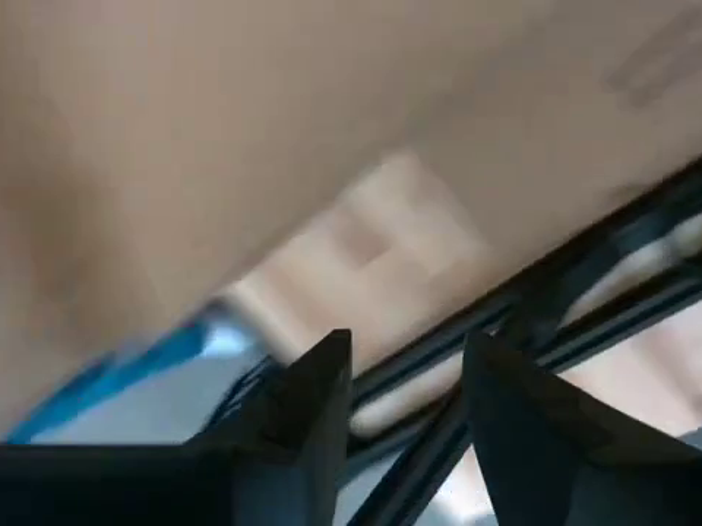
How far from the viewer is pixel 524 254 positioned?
332mm

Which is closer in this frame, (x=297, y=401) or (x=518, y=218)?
(x=297, y=401)

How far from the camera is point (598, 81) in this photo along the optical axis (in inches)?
10.98

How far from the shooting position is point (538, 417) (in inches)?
2.67

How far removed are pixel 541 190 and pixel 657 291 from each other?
97mm

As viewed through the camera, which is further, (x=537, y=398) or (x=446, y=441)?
(x=446, y=441)

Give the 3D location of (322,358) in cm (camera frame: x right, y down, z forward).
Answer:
(-0.5, 1.8, 8.7)

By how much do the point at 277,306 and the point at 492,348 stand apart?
31.7 centimetres

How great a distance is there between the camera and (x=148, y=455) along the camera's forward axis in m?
0.035

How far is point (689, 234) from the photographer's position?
28.8 cm

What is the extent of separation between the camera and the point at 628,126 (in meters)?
0.285

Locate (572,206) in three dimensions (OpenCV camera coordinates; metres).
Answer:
(0.147, -0.037, 0.311)

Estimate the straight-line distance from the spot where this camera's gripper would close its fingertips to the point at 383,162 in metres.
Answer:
0.237

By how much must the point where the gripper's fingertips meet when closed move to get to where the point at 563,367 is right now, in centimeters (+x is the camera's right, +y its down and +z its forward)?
(13.5, 5.3, 21.6)

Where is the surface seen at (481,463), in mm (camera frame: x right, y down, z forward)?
(25, 39, 90)

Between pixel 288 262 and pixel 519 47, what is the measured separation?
0.724 feet

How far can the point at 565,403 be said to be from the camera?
6.9 cm

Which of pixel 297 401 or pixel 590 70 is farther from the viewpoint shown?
pixel 590 70

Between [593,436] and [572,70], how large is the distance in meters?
0.279

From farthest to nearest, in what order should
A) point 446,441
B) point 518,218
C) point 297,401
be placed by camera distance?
1. point 518,218
2. point 446,441
3. point 297,401

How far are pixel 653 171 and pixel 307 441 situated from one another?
0.312 metres

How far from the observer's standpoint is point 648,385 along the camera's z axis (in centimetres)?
34.0

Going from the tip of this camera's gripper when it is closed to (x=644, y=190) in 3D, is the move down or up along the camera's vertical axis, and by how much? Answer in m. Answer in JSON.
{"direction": "up", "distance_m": 0.065}

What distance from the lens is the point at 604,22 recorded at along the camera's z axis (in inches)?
10.48

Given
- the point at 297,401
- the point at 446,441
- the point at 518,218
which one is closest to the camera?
the point at 297,401

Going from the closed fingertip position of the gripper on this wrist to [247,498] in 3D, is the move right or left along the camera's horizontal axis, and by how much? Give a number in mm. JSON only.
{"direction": "left", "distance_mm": 21}

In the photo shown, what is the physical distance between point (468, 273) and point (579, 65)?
15.2 cm
